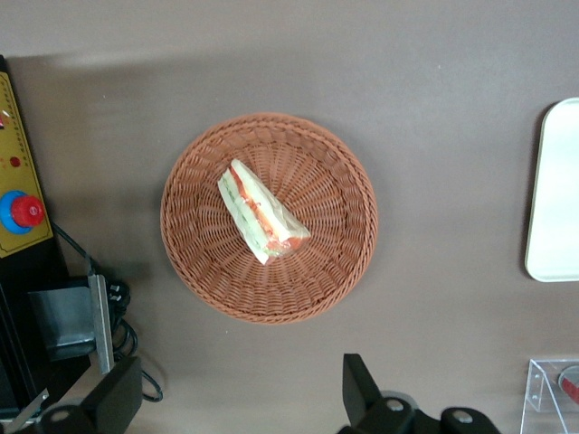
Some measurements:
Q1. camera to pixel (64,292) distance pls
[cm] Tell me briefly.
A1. Pixel (64,292) sits 47.4cm from the camera.

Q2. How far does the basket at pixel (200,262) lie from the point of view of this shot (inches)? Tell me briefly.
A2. In camera coordinates, the basket at pixel (200,262) has a depth of 19.8in.

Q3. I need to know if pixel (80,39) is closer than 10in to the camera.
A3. Nope

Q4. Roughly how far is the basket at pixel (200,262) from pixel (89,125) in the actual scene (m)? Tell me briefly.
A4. distance from the basket at pixel (200,262) to pixel (89,125) is roughly 0.256m

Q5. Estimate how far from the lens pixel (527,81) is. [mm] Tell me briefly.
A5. Pixel (527,81) sits 478mm from the camera.

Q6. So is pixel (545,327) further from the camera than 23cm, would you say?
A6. Yep

